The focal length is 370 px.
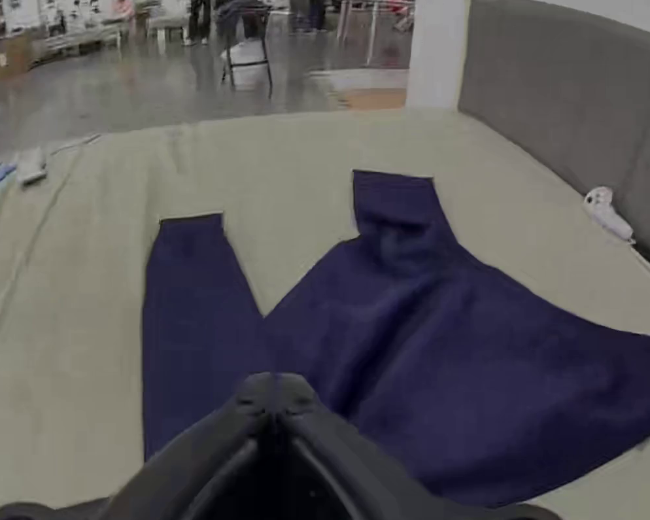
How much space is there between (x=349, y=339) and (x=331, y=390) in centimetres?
6.2

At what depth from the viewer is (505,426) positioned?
32.5 centimetres

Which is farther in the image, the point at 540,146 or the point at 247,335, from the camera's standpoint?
the point at 540,146

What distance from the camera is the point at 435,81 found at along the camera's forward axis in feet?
4.143

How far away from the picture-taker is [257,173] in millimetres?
692

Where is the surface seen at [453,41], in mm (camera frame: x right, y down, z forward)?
(464, -731, 1088)

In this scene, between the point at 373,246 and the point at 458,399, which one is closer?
the point at 458,399

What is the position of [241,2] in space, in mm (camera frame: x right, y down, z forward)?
(-596, -1984, 2358)

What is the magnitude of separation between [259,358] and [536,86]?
0.861 meters

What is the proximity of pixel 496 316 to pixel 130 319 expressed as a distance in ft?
1.463

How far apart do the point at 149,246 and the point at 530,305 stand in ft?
1.784

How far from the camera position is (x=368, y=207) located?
0.604 metres

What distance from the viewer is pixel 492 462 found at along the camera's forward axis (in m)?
0.299

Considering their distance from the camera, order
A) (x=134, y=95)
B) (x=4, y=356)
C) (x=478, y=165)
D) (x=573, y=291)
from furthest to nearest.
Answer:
(x=134, y=95), (x=478, y=165), (x=573, y=291), (x=4, y=356)

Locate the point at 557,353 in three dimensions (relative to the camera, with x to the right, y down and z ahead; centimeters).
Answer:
(29.0, 12.0, 40.2)

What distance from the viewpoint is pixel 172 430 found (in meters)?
0.309

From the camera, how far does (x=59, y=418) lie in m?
0.295

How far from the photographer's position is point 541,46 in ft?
2.269

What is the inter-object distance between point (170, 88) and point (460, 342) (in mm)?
3546

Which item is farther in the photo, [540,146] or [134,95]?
[134,95]

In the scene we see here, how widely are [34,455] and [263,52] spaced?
3.102 m

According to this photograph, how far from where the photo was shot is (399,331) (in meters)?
0.403

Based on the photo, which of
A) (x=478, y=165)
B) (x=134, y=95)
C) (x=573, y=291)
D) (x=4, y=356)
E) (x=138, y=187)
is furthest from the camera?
(x=134, y=95)
